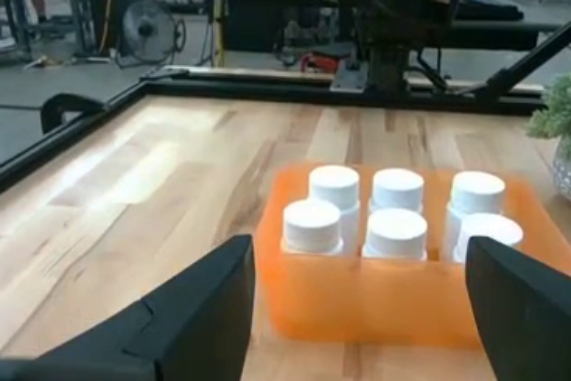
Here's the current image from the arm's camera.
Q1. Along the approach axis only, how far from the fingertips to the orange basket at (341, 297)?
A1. 15.4 centimeters

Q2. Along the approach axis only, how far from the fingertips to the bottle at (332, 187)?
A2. 21.9 centimeters

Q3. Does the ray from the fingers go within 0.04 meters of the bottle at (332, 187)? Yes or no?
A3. no

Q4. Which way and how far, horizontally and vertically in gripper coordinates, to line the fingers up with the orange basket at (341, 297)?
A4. right by 0.4 centimeters, down by 11.5 centimeters

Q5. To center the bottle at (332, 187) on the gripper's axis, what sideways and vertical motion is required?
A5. left by 0.1 centimeters, down by 7.2 centimeters

